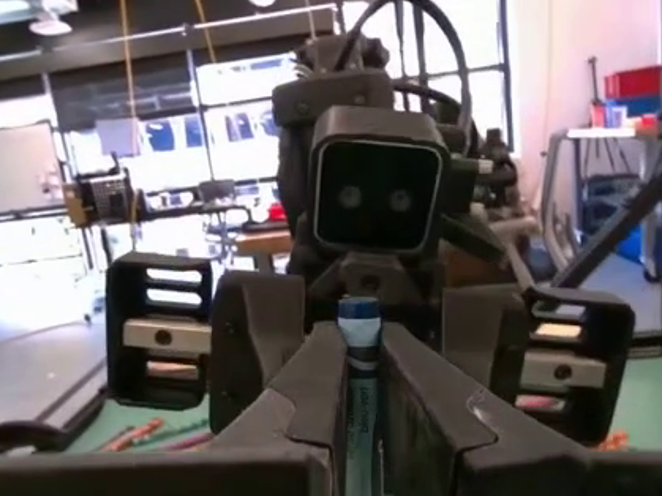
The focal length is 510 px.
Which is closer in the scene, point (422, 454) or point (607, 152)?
point (422, 454)

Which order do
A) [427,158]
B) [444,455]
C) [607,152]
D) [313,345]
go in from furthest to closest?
[607,152] → [427,158] → [313,345] → [444,455]

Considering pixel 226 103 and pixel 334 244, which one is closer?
pixel 334 244

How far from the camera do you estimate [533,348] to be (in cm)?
18.5

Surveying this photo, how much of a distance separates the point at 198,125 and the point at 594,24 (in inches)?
116.16

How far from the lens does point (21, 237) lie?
3916mm

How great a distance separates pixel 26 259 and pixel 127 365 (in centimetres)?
435.6

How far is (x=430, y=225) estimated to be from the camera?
17.8 cm

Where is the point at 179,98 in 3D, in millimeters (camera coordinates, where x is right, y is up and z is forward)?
(-1185, 1162, 3974)

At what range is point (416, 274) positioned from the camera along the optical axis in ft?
0.606

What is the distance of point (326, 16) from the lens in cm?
390.6

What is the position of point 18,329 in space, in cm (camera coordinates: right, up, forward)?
(-237.3, -61.8, 376.3)

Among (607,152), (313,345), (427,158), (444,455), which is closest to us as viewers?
(444,455)

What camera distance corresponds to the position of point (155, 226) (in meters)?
3.864

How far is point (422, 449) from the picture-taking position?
7.6 centimetres

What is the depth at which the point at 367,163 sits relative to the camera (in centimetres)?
16.8

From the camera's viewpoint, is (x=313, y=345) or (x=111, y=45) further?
(x=111, y=45)

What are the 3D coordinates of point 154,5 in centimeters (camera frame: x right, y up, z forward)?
(-136.1, 186.1, 390.8)

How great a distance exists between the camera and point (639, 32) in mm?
3608

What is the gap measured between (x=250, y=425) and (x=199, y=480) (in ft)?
0.098

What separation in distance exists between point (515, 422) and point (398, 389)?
0.025 metres

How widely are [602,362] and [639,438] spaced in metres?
0.407
